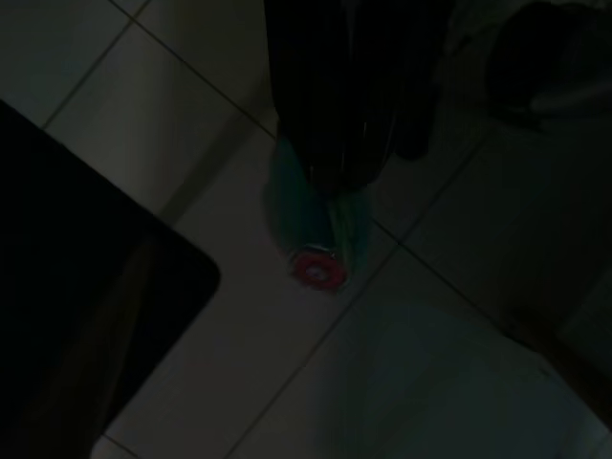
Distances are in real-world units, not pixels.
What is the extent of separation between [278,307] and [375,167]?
0.644 meters

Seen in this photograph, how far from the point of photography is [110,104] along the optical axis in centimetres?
63.7

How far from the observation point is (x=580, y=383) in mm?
523

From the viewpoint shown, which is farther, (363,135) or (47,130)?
(47,130)

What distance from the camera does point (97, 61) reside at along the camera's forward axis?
24.67 inches

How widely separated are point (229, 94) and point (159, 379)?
0.542 metres

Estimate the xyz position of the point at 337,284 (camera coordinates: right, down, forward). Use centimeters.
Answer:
(1.1, 1.7, 13.5)

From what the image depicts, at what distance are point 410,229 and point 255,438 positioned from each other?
0.506 m

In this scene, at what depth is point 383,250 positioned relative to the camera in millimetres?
694

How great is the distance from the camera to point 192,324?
0.706m

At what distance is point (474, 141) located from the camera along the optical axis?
2.196 ft

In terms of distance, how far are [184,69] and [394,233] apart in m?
0.463

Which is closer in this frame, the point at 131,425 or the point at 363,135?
the point at 363,135

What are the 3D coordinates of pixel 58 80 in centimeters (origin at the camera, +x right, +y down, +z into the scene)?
(-41.0, -26.0, 62.5)

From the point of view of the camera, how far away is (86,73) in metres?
0.627

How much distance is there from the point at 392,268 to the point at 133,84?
1.815 ft

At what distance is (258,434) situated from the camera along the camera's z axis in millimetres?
743

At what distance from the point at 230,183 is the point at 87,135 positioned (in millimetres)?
254

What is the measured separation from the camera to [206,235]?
678 millimetres

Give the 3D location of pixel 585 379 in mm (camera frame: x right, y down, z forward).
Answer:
(394, 200, 527)

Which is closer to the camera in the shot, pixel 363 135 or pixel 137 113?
pixel 363 135
